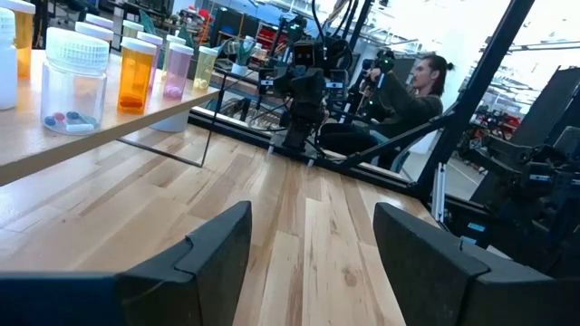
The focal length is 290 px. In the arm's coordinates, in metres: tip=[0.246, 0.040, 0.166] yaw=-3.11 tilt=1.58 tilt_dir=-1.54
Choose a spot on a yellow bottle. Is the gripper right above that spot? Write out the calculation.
Yellow bottle: pixel (24, 30)
Going straight down, the gripper lands: below the image
Error right in the image ≈ -0.250 m
Error up in the image ≈ 0.173 m
Image right, in the arm's axes = (cos(yaw), sin(yaw)) = (cos(-3.11), sin(-3.11)) = (-1.000, -0.032)
Image up, in the arm's axes = (-sin(yaw), cos(yaw)) = (0.032, -1.000)
Move = error right × image right + error up × image up = -0.250 × (-1.000, -0.032) + 0.173 × (0.032, -1.000) = (0.256, -0.165) m
Target = tip + move = (0.246, 0.040) + (0.256, -0.165) = (0.502, -0.125) m
Distance to move = √(0.256² + (-0.165)²) = 0.305 m
Lined up (within 0.02 m)? 0.305 ≥ 0.02, so no
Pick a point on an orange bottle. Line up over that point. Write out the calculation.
Orange bottle: pixel (138, 54)
Going straight down, the gripper lands: below the image
Error right in the image ≈ -0.151 m
Error up in the image ≈ 0.163 m
Image right, in the arm's axes = (cos(yaw), sin(yaw)) = (cos(-3.11), sin(-3.11)) = (-1.000, -0.032)
Image up, in the arm's axes = (-sin(yaw), cos(yaw)) = (0.032, -1.000)
Move = error right × image right + error up × image up = -0.151 × (-1.000, -0.032) + 0.163 × (0.032, -1.000) = (0.156, -0.158) m
Target = tip + move = (0.246, 0.040) + (0.156, -0.158) = (0.402, -0.118) m
Distance to move = √(0.156² + (-0.158)²) = 0.222 m
Already lined up (within 0.02 m)? 0.222 ≥ 0.02, so no
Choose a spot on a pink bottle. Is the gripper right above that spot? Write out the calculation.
Pink bottle: pixel (179, 51)
Going straight down, the gripper lands: below the image
Error right in the image ≈ -0.162 m
Error up in the image ≈ 0.288 m
Image right, in the arm's axes = (cos(yaw), sin(yaw)) = (cos(-3.11), sin(-3.11)) = (-1.000, -0.032)
Image up, in the arm's axes = (-sin(yaw), cos(yaw)) = (0.032, -1.000)
Move = error right × image right + error up × image up = -0.162 × (-1.000, -0.032) + 0.288 × (0.032, -1.000) = (0.171, -0.283) m
Target = tip + move = (0.246, 0.040) + (0.171, -0.283) = (0.417, -0.243) m
Distance to move = √(0.171² + (-0.283)²) = 0.331 m
Lined up (within 0.02 m)? 0.331 ≥ 0.02, so no
